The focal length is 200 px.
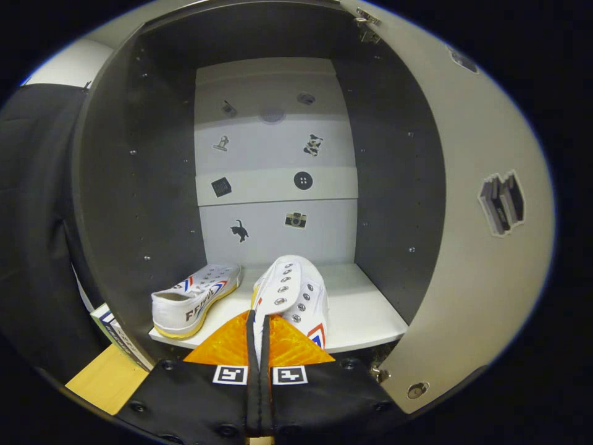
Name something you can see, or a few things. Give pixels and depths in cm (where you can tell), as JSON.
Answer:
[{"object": "pale back panel", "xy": [275, 154], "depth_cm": 38.4}, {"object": "white shelf", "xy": [362, 316], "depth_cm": 24.0}, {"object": "door", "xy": [479, 216]}]

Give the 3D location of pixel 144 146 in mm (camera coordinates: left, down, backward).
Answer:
(203, -126, -204)

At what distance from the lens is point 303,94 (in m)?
0.37

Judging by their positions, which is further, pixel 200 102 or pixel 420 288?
pixel 200 102

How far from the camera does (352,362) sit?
0.07 metres

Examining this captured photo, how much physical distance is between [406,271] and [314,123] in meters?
0.36

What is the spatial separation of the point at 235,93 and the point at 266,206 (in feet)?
1.03

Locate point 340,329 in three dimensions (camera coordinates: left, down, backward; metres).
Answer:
(-0.061, 0.150, -0.217)

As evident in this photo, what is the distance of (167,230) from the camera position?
26.5 centimetres

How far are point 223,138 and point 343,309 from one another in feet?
1.39

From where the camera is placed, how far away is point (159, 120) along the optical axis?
232 mm

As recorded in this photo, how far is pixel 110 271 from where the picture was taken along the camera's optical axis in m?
0.14

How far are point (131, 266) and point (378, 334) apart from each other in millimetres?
313

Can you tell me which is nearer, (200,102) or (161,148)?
(161,148)

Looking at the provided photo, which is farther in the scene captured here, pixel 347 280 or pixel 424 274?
pixel 347 280

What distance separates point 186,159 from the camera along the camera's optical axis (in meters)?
0.34

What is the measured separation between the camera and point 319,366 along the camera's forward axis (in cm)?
6.5

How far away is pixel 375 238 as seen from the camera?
33.4 cm
